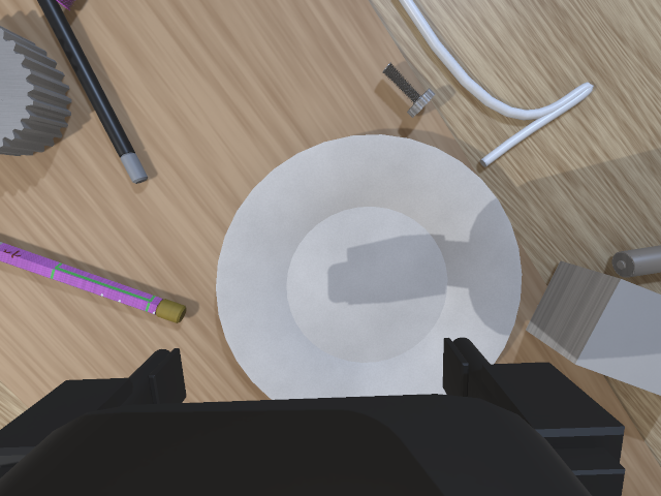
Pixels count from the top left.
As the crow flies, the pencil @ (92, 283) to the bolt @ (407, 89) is 18 cm.
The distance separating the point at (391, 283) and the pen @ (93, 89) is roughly 17 cm.
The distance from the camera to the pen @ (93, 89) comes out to 16 cm.
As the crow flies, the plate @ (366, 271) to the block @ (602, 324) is 11 cm.
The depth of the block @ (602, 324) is 15 cm.
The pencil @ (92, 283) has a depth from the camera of 17 cm.
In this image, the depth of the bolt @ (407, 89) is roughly 16 cm.
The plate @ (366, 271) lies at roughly 18 cm from the camera.
